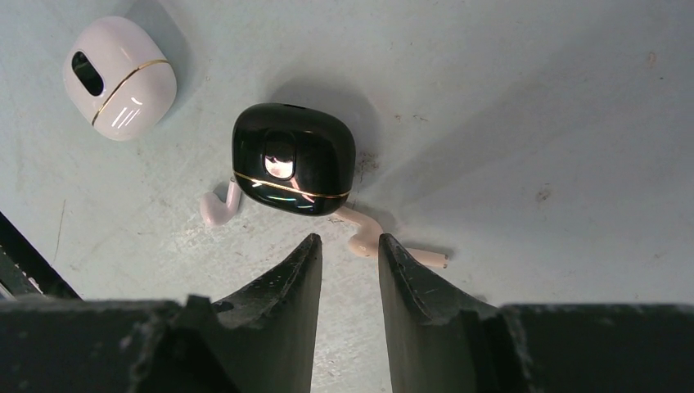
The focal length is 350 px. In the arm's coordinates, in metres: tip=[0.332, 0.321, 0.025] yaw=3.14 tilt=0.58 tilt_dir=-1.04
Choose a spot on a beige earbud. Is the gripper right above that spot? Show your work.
Beige earbud: pixel (362, 243)
Spot straight below the gripper: (359, 222)
Error right in the picture: about 0.001 m
Error up in the picture: about -0.011 m
Picture right, in the arm's axes = (cos(yaw), sin(yaw)) = (cos(3.14), sin(3.14)) = (-1.000, 0.002)
Picture up, in the arm's axes = (-sin(yaw), cos(yaw)) = (-0.002, -1.000)
Move = error right * picture right + error up * picture up = 0.001 * (-1.000, 0.002) + (-0.011) * (-0.002, -1.000) = (-0.001, 0.011) m
Goal = tip + move = (0.332, 0.321) + (-0.001, 0.011) = (0.331, 0.332) m
Distance to move = sqrt((-0.001)^2 + 0.011^2) = 0.011 m
Lined up (within 0.02 m)? 0.011 < 0.02, so yes
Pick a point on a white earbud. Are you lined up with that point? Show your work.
White earbud: pixel (218, 210)
Spot straight below the gripper: (359, 222)
Error right in the picture: about -0.073 m
Error up in the picture: about -0.001 m
Picture right, in the arm's axes = (cos(yaw), sin(yaw)) = (cos(3.14), sin(3.14)) = (-1.000, 0.002)
Picture up, in the arm's axes = (-sin(yaw), cos(yaw)) = (-0.002, -1.000)
Move = error right * picture right + error up * picture up = -0.073 * (-1.000, 0.002) + (-0.001) * (-0.002, -1.000) = (0.073, 0.001) m
Goal = tip + move = (0.332, 0.321) + (0.073, 0.001) = (0.405, 0.322) m
Distance to move = sqrt(0.073^2 + 0.001^2) = 0.073 m
Lined up (within 0.02 m)? 0.073 >= 0.02, so no
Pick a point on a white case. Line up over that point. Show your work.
White case: pixel (123, 104)
Spot straight below the gripper: (359, 222)
Error right in the picture: about -0.101 m
Error up in the picture: about 0.054 m
Picture right, in the arm's axes = (cos(yaw), sin(yaw)) = (cos(3.14), sin(3.14)) = (-1.000, 0.002)
Picture up, in the arm's axes = (-sin(yaw), cos(yaw)) = (-0.002, -1.000)
Move = error right * picture right + error up * picture up = -0.101 * (-1.000, 0.002) + 0.054 * (-0.002, -1.000) = (0.101, -0.054) m
Goal = tip + move = (0.332, 0.321) + (0.101, -0.054) = (0.433, 0.267) m
Distance to move = sqrt(0.101^2 + (-0.054)^2) = 0.115 m
Lined up before the move (within 0.02 m)? 0.115 >= 0.02, so no
